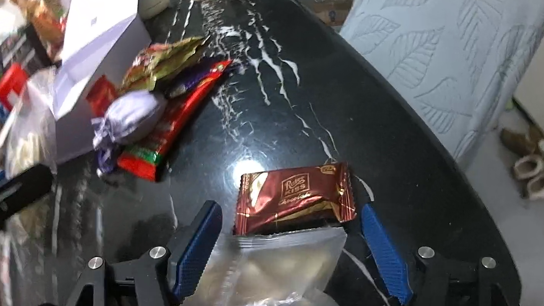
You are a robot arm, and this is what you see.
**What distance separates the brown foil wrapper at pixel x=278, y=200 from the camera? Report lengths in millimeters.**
121 millimeters

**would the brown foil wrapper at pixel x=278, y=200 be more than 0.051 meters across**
nope

